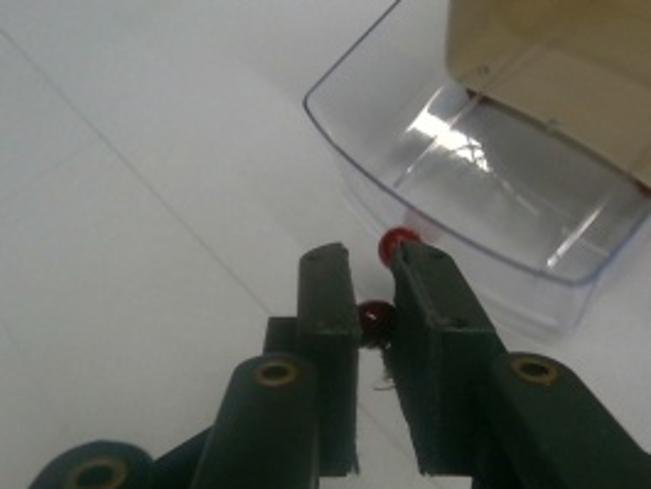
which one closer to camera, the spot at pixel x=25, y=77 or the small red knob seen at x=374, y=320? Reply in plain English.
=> The small red knob seen at x=374, y=320 is the nearer one.
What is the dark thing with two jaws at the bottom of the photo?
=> A robot gripper
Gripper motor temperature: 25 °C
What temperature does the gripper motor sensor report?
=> 25 °C
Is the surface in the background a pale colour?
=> Yes, it is
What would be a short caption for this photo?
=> Gripper near a clear plastic container
